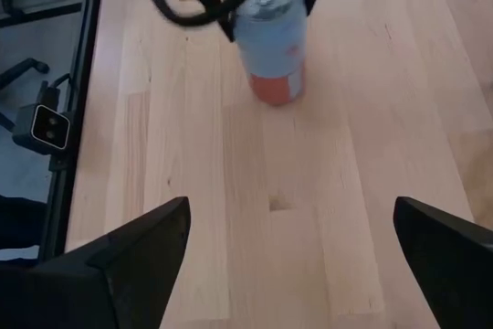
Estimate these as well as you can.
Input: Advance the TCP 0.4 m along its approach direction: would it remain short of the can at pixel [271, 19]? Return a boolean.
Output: false
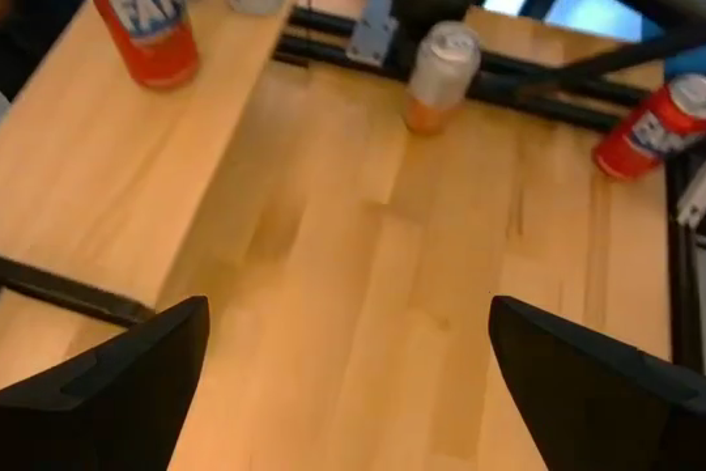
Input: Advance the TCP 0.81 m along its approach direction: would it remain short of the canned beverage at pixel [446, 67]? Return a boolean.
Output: false
